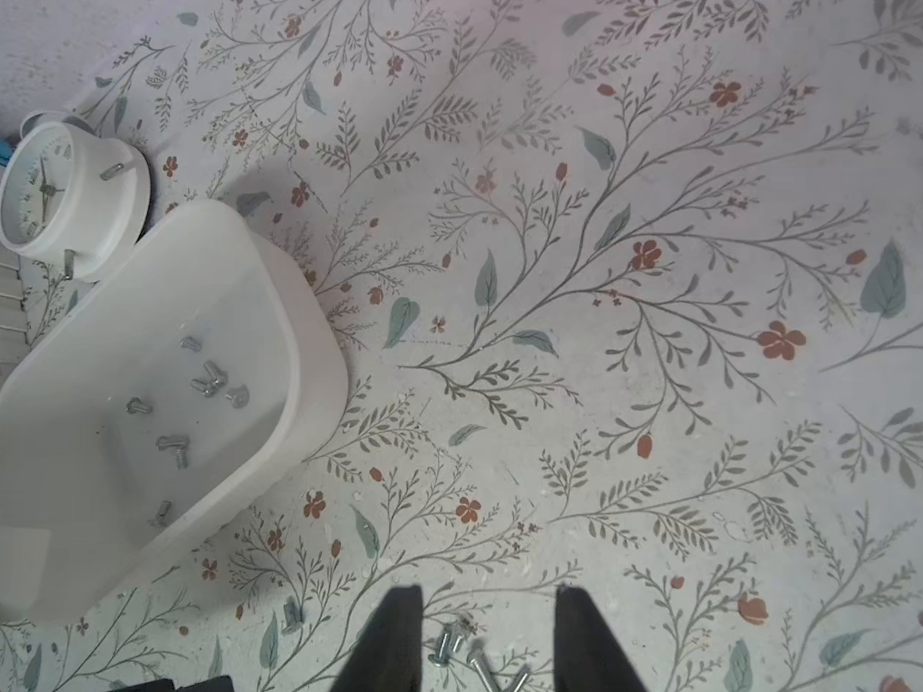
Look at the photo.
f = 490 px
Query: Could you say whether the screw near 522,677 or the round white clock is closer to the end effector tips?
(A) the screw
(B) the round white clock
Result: A
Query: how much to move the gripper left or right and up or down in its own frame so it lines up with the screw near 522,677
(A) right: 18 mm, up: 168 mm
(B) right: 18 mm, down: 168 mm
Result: B
